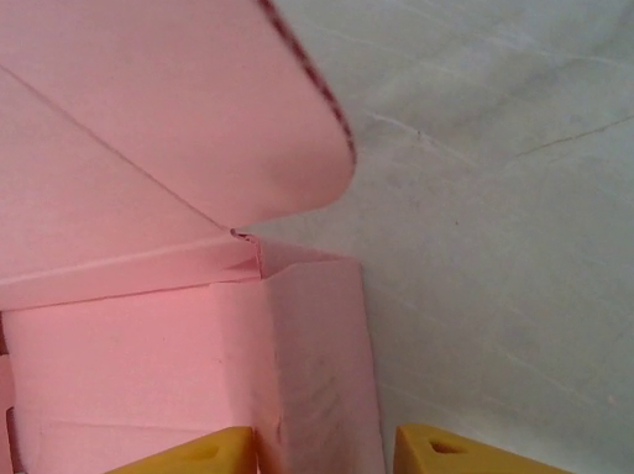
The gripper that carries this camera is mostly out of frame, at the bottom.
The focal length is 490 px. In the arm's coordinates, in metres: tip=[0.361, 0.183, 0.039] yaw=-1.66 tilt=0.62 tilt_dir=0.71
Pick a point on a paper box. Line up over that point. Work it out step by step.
Paper box: pixel (121, 119)
Where the gripper would land: (323, 452)
Gap right in the image ≈ -0.003 m
Gap up in the image ≈ 0.054 m
Image right, in the arm's axes = (cos(yaw), sin(yaw)) = (cos(-1.66), sin(-1.66)) = (-0.089, -0.996)
Image up, in the arm's axes = (-sin(yaw), cos(yaw)) = (0.996, -0.089)
Move = gap right × image right + gap up × image up = -0.003 × (-0.089, -0.996) + 0.054 × (0.996, -0.089) = (0.054, -0.002) m
Target = tip + move = (0.361, 0.183) + (0.054, -0.002) = (0.415, 0.181) m
Distance to move = √(0.054² + (-0.002)²) = 0.054 m
Lined up before the move (within 0.02 m)? 0.054 ≥ 0.02, so no
